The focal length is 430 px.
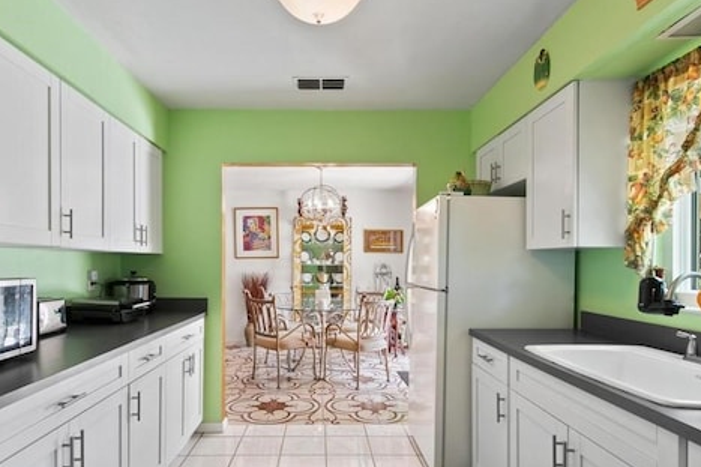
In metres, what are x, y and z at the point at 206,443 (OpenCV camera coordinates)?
(-1.07, 1.55, 3.01)

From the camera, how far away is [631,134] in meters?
2.19

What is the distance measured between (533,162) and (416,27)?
100 cm

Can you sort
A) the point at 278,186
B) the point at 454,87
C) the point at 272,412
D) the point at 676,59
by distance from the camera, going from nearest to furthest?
1. the point at 676,59
2. the point at 454,87
3. the point at 272,412
4. the point at 278,186

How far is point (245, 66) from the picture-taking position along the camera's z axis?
2663mm

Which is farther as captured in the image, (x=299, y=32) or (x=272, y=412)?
(x=272, y=412)

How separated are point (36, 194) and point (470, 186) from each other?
7.77 ft

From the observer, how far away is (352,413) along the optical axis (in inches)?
145

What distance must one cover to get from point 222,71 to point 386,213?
4.60 meters

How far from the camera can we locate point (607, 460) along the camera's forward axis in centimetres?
135

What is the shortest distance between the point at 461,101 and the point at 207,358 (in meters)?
2.76

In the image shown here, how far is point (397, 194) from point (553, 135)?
474cm

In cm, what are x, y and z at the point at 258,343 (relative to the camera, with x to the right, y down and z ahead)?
(-102, 122, 461)

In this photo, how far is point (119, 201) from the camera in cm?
260

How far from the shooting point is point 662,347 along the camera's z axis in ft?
6.39

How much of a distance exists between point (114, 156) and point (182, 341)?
1226 millimetres

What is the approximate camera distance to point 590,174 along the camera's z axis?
2183mm

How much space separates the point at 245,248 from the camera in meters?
6.64

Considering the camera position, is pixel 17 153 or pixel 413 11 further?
pixel 413 11

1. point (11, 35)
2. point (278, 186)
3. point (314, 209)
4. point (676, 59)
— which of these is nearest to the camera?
point (11, 35)

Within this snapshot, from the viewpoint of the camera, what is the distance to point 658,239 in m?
2.12

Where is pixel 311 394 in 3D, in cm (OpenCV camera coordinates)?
(-40, 163, 421)

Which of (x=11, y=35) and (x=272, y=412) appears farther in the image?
(x=272, y=412)
